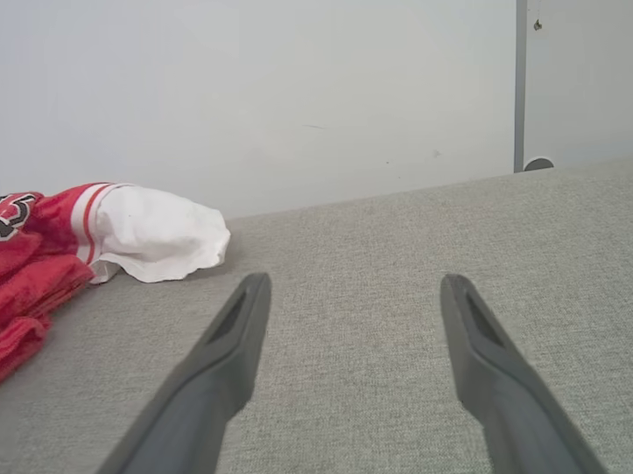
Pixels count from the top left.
less depth (the surface at column 229, row 468 vs the surface at column 196, row 284) = the surface at column 229, row 468
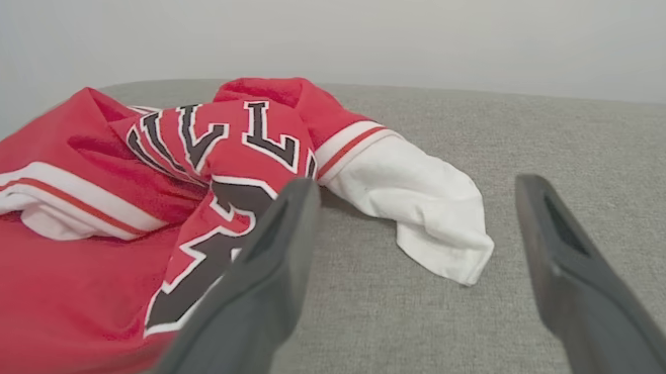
less depth (the surface at column 83, row 330 vs the surface at column 621, row 157) = the surface at column 83, row 330
